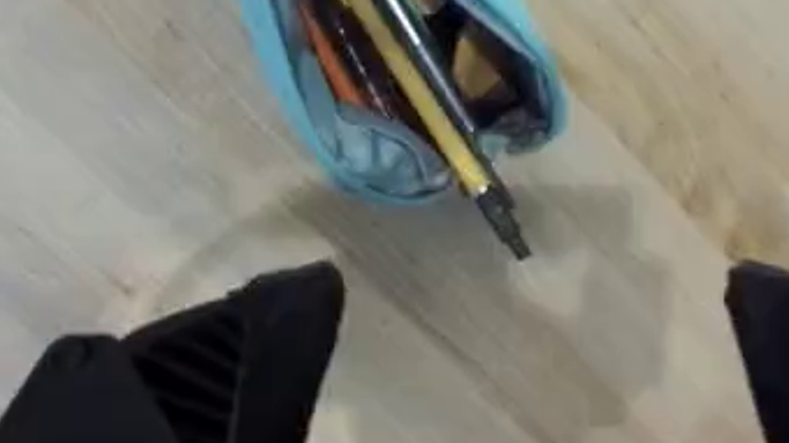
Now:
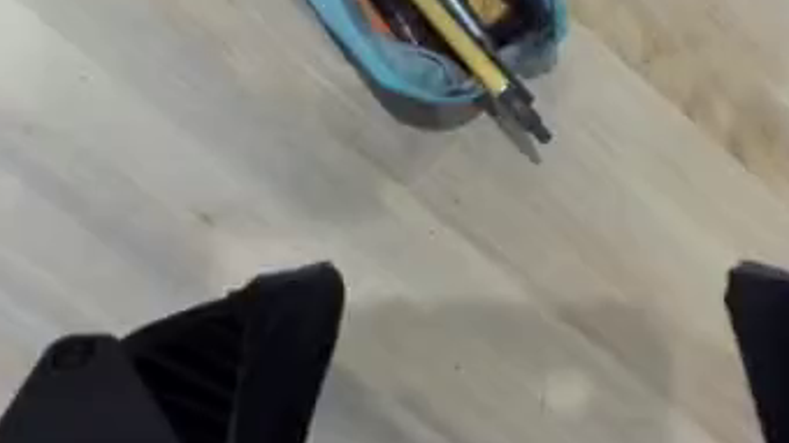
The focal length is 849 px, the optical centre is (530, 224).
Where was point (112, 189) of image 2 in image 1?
[16, 245]
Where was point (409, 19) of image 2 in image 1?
[381, 87]
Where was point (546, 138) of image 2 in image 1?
[524, 253]
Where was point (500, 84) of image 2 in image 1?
[478, 182]
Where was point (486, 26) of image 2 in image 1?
[469, 101]
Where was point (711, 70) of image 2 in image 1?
[718, 161]
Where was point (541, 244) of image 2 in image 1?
[507, 342]
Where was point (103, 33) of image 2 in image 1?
[18, 60]
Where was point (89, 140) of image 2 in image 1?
out of view
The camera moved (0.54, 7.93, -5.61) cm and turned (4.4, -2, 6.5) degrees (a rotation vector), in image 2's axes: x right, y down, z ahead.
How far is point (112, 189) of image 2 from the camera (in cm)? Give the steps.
Same point in image 1: (16, 245)
Lens distortion: small
With the camera's turn undone = (16, 245) rotated by (-4.4, 2, -6.5) degrees = (61, 365)
Disparity in y = 365 - 189 = 176 px
Pixels from centre = 365 - 224 = 141 px
Depth = (focal length * move down - pixels from centre * move ahead) / disparity = (849 * 7.93 - 141 * (-5.61)) / 176 = (6732.57 - (-791.01)) / 176 = 7523.58 / 176 = 42.7 cm
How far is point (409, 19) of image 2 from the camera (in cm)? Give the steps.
Same point in image 1: (381, 87)
Lens distortion: small
With the camera's turn undone = (381, 87) rotated by (-4.4, 2, -6.5) degrees = (402, 169)
Disparity in y = 169 - 19 = 150 px
Pixels from centre = 169 - 224 = -55 px
Depth = (focal length * move down - pixels from centre * move ahead) / disparity = (849 * 7.93 - (-55) * (-5.61)) / 150 = (6732.57 - 308.55) / 150 = 6424.02 / 150 = 42.8 cm
